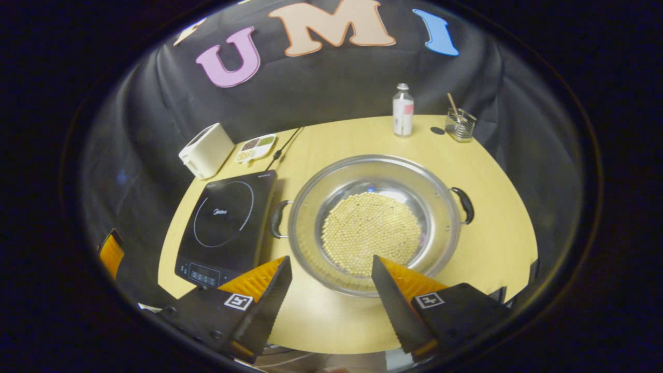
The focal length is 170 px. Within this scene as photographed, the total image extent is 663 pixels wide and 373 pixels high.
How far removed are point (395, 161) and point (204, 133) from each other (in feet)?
2.310

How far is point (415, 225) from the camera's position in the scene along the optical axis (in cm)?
28.4

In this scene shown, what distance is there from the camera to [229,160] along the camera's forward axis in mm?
595

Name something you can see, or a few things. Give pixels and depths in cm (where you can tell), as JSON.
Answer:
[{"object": "desk", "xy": [497, 248]}, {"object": "induction cooktop", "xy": [222, 223], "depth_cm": 31.5}, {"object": "toaster", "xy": [206, 150], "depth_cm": 48.2}]

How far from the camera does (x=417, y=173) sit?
282 millimetres

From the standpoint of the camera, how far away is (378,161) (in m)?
0.321

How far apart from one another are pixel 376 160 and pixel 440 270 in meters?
0.255

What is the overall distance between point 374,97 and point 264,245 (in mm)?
647

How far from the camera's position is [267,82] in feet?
1.461

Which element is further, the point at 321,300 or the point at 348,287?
the point at 321,300

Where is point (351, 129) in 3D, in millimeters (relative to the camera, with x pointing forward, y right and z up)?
(557, 70, 250)

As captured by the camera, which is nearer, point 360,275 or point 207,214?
point 360,275

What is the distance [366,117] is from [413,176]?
43.4 cm

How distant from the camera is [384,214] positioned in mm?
315

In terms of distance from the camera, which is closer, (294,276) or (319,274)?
(319,274)

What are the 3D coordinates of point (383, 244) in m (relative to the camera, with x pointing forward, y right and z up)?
(0.276, 0.091, -0.110)

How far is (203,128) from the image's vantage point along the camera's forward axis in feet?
1.869

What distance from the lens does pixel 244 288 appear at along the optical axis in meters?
0.079
